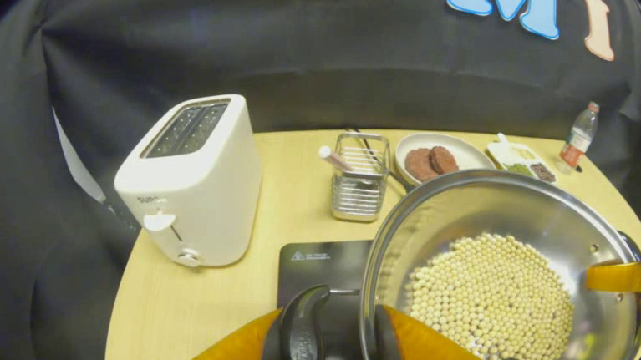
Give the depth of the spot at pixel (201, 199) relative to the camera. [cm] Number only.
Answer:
25.3
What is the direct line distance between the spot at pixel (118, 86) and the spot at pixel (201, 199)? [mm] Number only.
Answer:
509
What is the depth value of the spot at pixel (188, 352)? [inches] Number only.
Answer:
9.2
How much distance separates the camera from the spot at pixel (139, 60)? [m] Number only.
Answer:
0.436
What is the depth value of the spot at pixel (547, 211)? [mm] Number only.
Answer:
207
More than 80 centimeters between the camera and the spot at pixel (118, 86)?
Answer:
no
